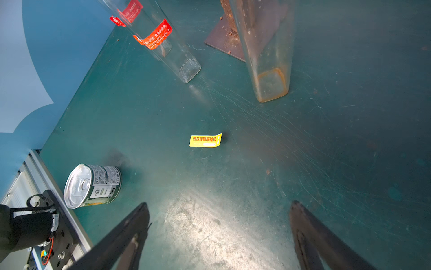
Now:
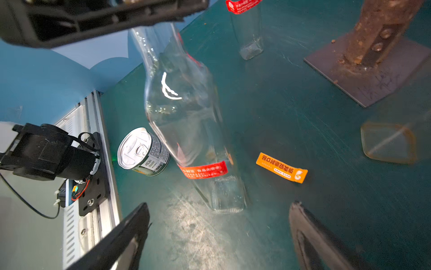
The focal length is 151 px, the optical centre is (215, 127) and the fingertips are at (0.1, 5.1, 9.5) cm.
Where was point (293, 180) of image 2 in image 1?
[216, 145]
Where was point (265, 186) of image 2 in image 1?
[201, 161]
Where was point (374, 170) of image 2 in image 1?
[267, 110]
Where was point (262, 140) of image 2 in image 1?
[190, 125]
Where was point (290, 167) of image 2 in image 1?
[213, 136]
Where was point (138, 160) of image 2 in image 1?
[85, 195]
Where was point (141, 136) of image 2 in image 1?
[82, 172]
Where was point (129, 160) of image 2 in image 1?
[77, 199]
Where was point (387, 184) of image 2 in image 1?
[276, 116]
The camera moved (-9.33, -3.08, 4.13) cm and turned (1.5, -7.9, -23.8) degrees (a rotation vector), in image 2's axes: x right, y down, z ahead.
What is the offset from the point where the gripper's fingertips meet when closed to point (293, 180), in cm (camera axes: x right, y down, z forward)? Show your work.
In image 1: (216, 145)
Lens distortion: small
Without the rotation = (216, 145) rotated by (-1.5, 7.9, 23.8) degrees = (228, 152)
Shift in x = 228 - 293 = -65 px
Pixels from centre = 228 - 215 = 13 px
Depth = (focal length · move right - pixels from centre · move ahead) / shift = (151 · (-9.33) - 13 · 4.13) / (-65) = (-1408.83 - 53.69) / (-65) = -1462.52 / (-65) = 22.5 cm
Right of the camera ≈ 11.6 cm
Down from the camera ≈ 7.3 cm
From the fingertips = (right, down, depth) - fingertips = (11.6, 7.3, 22.5) - (0.1, 5.1, 9.5) = (11.5, 2.2, 13.0) cm
Between the fingers? no
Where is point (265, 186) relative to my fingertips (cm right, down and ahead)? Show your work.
In image 1: (201, 161)
Lens distortion: small
Without the rotation = (201, 161) rotated by (-1.5, 7.9, 23.8) degrees = (208, 160)
Shift in x = 208 - 265 = -57 px
Pixels from centre = 208 - 215 = -7 px
Depth = (focal length · move right - pixels from centre · move ahead) / shift = (151 · (-9.33) - (-7) · 4.13) / (-57) = (-1408.83 - (-28.91)) / (-57) = -1379.92 / (-57) = 24.2 cm
Right of the camera ≈ 8.0 cm
Down from the camera ≈ 8.8 cm
From the fingertips = (right, down, depth) - fingertips = (8.0, 8.8, 24.2) - (0.1, 5.1, 9.5) = (7.9, 3.7, 14.7) cm
Between the fingers? no
